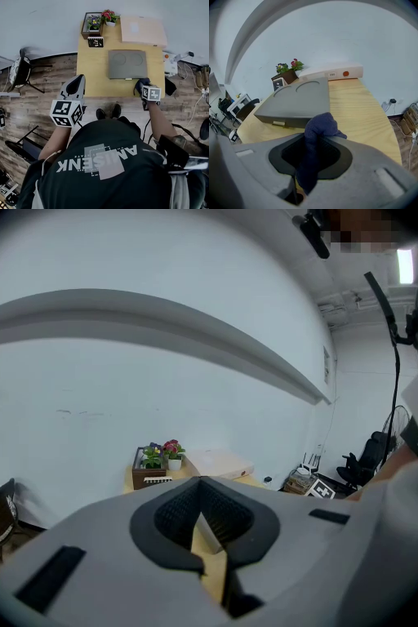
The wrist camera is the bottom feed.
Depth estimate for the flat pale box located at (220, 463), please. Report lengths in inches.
23.5
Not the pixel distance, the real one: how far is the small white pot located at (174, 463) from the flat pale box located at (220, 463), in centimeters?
22.1
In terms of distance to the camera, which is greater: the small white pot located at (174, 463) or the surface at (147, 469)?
small white pot located at (174, 463)
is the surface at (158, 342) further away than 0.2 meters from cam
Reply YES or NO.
YES
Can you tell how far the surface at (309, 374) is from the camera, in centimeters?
101.0
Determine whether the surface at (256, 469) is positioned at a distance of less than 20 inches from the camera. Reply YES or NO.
NO
